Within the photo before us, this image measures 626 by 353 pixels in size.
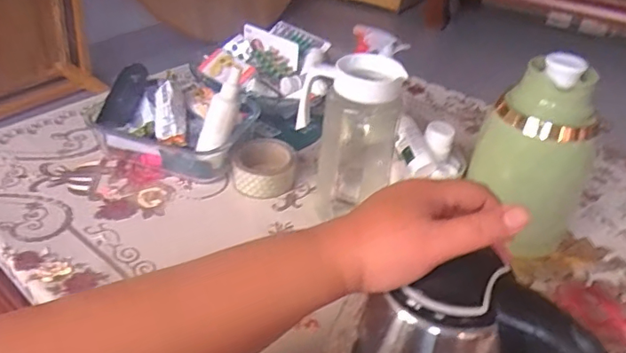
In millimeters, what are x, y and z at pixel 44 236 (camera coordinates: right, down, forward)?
(-315, 70, 602)

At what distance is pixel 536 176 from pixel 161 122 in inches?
18.64

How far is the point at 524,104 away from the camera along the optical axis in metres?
0.572

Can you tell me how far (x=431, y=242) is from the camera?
1.038ft

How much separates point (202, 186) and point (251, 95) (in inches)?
6.64

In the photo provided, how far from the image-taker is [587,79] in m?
0.546

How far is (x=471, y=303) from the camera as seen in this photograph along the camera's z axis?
1.066ft

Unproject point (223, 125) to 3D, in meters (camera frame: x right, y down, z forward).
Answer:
(-0.118, -0.067, 0.674)

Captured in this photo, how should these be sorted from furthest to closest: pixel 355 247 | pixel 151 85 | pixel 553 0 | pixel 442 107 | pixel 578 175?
pixel 553 0, pixel 442 107, pixel 151 85, pixel 578 175, pixel 355 247

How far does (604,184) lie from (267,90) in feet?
1.723

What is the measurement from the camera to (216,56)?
2.712ft

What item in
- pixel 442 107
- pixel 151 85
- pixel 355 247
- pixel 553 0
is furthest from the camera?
pixel 553 0

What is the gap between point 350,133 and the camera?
2.007 feet

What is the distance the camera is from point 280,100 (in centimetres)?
79.8

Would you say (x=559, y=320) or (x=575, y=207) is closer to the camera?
(x=559, y=320)

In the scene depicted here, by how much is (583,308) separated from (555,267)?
0.059 meters

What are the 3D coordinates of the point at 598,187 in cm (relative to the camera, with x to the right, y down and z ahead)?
(42.2, 1.6, 77.3)

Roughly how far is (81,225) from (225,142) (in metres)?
0.202

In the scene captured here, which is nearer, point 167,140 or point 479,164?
point 479,164

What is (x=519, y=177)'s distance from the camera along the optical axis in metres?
0.582

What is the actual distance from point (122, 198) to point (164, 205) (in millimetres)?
61

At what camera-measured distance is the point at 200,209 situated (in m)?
0.679

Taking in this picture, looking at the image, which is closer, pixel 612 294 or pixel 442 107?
pixel 612 294
